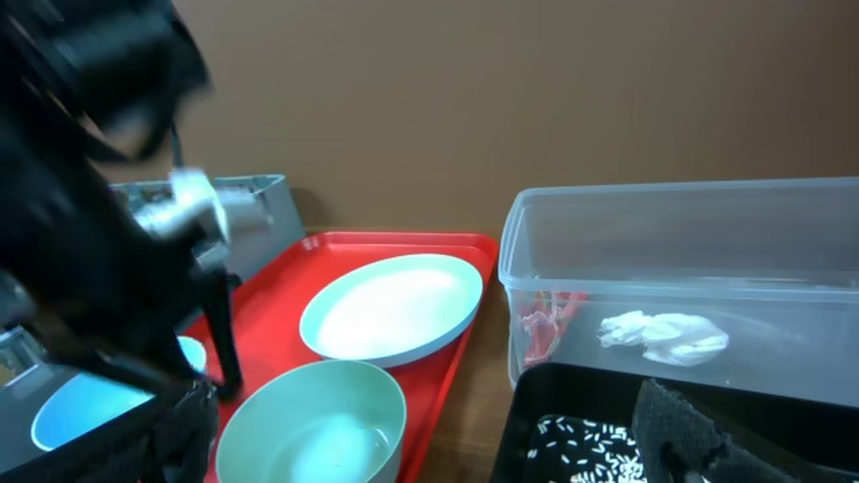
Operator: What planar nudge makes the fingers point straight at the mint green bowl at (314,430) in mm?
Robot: 82 millimetres left / 188 millimetres down
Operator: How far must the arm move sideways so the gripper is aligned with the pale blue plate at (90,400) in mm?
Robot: 270 millimetres left
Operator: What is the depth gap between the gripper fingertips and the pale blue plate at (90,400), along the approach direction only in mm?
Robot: 188 millimetres
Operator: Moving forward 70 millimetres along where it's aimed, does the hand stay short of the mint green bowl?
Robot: yes
